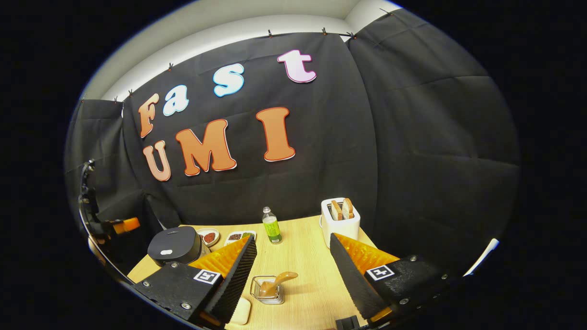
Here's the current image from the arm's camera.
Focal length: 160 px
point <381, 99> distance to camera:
68.6 centimetres
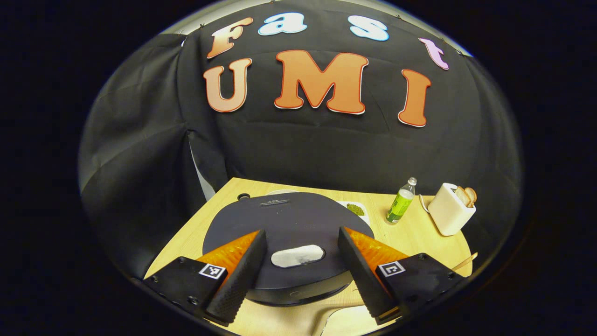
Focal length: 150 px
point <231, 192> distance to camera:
65.9 centimetres
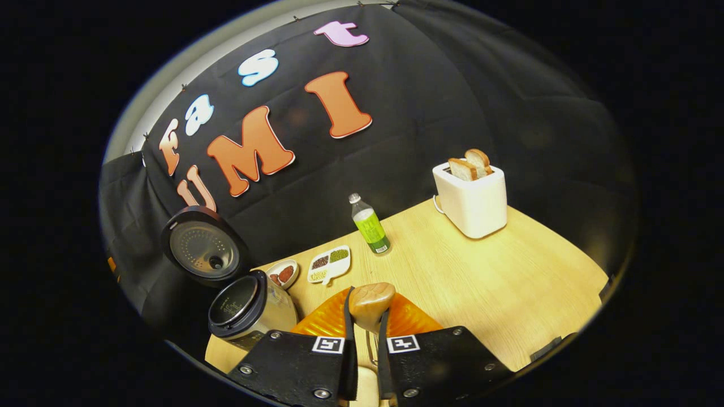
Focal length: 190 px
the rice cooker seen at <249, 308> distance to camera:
24.1 centimetres
